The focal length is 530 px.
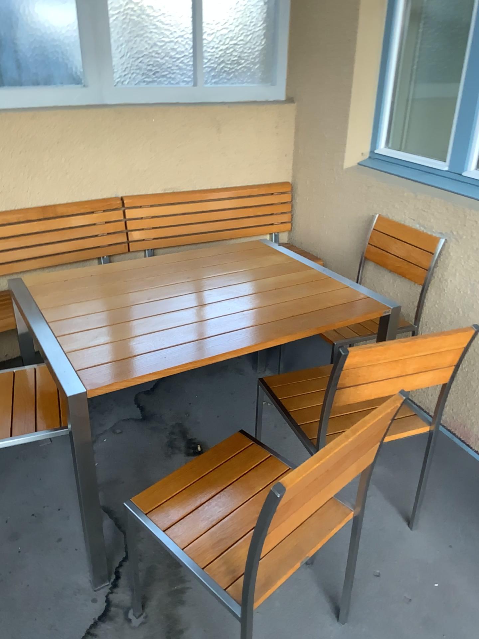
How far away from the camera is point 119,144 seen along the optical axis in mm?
2838

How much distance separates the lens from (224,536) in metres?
1.30

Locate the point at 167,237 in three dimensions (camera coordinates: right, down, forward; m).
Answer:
(-0.42, -0.44, 3.09)

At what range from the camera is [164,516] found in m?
1.37

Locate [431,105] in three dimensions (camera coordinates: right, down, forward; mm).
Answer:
(1121, -1205, 3064)

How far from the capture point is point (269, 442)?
2361 mm

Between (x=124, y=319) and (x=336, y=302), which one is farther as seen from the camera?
(x=336, y=302)

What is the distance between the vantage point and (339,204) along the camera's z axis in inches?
116

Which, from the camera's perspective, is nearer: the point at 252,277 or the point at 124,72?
the point at 252,277

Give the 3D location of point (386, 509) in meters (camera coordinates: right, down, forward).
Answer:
(0.56, 0.74, 2.00)

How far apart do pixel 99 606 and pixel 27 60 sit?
245cm

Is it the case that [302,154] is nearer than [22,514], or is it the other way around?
[22,514]

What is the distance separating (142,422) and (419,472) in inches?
48.0

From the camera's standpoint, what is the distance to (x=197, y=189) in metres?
3.13

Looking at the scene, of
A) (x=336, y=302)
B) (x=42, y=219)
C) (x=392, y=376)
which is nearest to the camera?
(x=392, y=376)

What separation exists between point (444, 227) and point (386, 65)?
3.62ft

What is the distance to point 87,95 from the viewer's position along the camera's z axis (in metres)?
2.75

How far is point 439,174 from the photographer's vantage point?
2.49 m

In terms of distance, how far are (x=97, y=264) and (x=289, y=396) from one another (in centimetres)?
98

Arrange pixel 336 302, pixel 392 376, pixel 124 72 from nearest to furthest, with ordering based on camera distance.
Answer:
1. pixel 392 376
2. pixel 336 302
3. pixel 124 72

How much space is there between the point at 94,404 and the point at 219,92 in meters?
1.90

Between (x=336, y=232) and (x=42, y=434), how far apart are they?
1.97 metres

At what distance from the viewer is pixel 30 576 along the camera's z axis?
171 cm
